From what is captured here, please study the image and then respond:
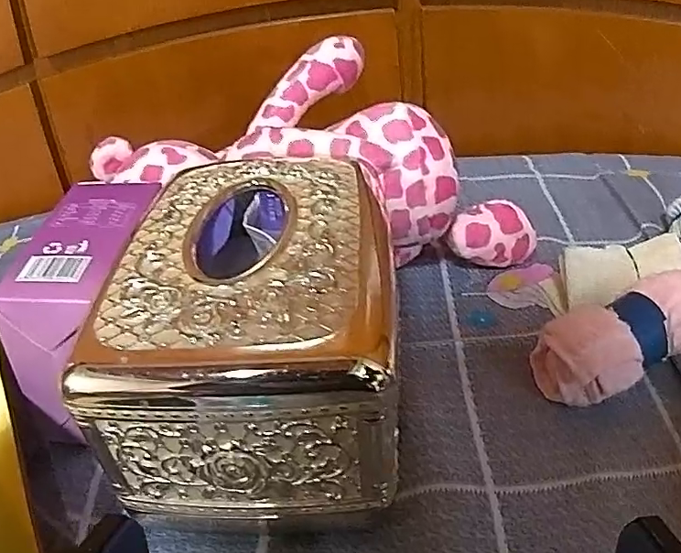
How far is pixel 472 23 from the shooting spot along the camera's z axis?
0.48 metres

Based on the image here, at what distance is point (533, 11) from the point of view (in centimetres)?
46.4

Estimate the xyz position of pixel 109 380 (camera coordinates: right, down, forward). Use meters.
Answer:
(-0.075, 0.032, 0.169)

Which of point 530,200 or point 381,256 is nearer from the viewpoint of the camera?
point 381,256

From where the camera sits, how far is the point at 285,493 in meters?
0.19

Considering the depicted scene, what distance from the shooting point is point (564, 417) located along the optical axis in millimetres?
254

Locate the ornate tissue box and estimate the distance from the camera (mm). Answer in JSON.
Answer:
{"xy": [240, 346], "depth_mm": 171}

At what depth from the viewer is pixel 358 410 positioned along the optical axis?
0.563 feet

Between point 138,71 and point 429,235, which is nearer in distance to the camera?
point 429,235

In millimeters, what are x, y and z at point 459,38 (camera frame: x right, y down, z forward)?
(106, -224, 485)

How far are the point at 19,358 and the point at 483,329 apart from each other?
0.25 metres

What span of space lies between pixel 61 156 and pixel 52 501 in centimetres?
41.9

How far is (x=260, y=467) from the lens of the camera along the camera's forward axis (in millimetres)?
184

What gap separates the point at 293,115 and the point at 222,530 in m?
0.25

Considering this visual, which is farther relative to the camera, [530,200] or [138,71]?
[138,71]

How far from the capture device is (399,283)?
0.36 meters

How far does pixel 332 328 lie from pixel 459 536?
106 mm

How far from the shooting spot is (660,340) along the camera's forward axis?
0.864ft
